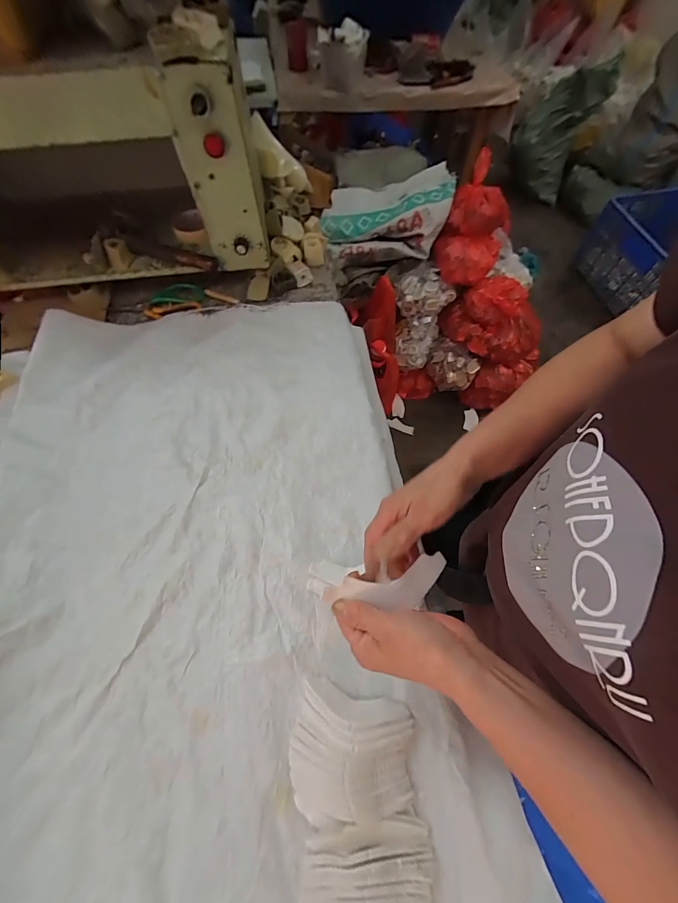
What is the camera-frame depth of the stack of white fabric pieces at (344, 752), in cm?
36.3
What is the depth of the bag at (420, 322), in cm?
127.0
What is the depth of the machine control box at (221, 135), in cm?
58.3
